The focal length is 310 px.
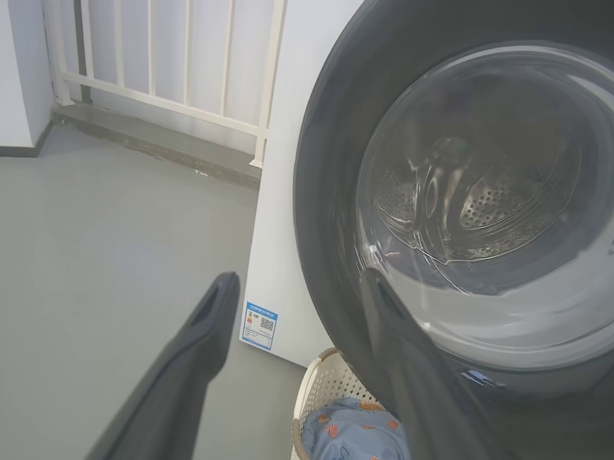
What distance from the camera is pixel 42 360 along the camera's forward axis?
543 millimetres

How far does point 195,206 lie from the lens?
111.1 cm

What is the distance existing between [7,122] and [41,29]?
1.510ft

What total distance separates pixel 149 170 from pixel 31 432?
102.4 centimetres

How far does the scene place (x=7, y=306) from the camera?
0.62 m

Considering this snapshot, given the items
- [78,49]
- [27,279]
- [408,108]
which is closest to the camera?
[408,108]

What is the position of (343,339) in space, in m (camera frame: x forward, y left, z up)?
(0.491, -0.056, -0.169)

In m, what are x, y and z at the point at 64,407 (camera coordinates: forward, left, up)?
(0.486, 0.382, -0.280)

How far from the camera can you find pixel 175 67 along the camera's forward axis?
4.036 feet

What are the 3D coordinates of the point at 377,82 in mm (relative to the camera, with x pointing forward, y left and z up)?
(356, -80, 168)

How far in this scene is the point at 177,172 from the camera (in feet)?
4.28

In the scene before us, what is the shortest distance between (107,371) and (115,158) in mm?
1049

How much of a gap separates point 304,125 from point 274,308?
1.099ft

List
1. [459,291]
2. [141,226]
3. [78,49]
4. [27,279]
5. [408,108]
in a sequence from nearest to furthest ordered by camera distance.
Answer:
[408,108] → [459,291] → [27,279] → [141,226] → [78,49]

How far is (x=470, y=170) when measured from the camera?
1.385 ft

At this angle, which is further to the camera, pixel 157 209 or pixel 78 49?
pixel 78 49

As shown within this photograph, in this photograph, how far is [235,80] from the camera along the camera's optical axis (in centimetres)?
118.9

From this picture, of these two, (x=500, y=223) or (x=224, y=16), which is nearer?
(x=500, y=223)

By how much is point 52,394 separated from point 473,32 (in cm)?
76.8

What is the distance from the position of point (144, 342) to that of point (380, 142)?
57.5 cm

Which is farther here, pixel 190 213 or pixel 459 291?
pixel 190 213

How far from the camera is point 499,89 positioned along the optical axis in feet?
1.15

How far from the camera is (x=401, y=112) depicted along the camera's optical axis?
39.1 cm
